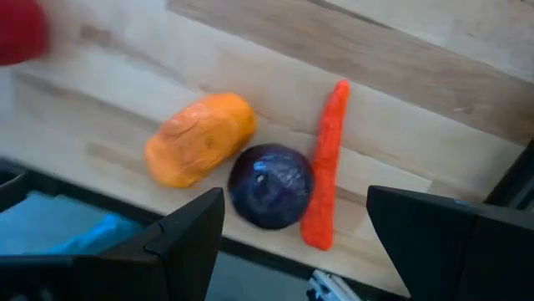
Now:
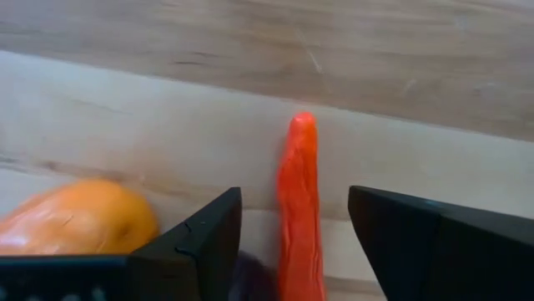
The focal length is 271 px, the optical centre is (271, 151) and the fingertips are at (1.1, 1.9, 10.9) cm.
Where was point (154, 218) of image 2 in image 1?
[253, 127]
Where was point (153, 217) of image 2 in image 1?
[252, 126]
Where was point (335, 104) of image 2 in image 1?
[362, 82]
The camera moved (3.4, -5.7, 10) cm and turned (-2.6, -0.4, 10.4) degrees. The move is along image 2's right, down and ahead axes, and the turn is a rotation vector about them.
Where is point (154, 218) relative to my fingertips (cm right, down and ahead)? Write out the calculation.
In image 1: (253, 127)
Lens distortion: small
Without the rotation = (253, 127) rotated by (2.6, 0.4, -10.4) degrees = (250, 118)
Disparity in y = 118 - 218 = -100 px
Pixels from centre = 118 - 151 = -33 px
Depth = (focal length * move down - pixels from centre * move ahead) / disparity = (271 * (-5.7) - (-33) * 10) / (-100) = (-1544.7 - (-330)) / (-100) = -1214.7 / (-100) = 12.1 cm
Right of the camera = (x - centre x) * depth / focal length = (154 - 271) * 12.1 / 271 = -5.2 cm
Down from the camera = (y - centre y) * depth / focal length = (218 - 151) * 12.1 / 271 = 3.0 cm
Offset = (right, down, depth) - fingertips = (-5.2, 3.0, 12.1) - (1.1, 1.9, 10.9) = (-6.3, 1.1, 1.2) cm
Would the fingertips close on that exact spot? no
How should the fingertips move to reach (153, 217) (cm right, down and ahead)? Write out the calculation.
In image 1: (252, 126)
Lens distortion: small
Without the rotation = (252, 126) rotated by (2.6, 0.4, -10.4) degrees = (248, 117)
Disparity in y = 117 - 217 = -100 px
Pixels from centre = 117 - 151 = -34 px
Depth = (focal length * move down - pixels from centre * move ahead) / disparity = (271 * (-5.7) - (-34) * 10) / (-100) = (-1544.7 - (-340)) / (-100) = -1204.7 / (-100) = 12.0 cm
Right of the camera = (x - centre x) * depth / focal length = (153 - 271) * 12.0 / 271 = -5.2 cm
Down from the camera = (y - centre y) * depth / focal length = (217 - 151) * 12.0 / 271 = 2.9 cm
Offset = (right, down, depth) - fingertips = (-5.2, 2.9, 12.0) - (1.1, 1.9, 10.9) = (-6.3, 1.0, 1.1) cm
Would the fingertips close on that exact spot? no
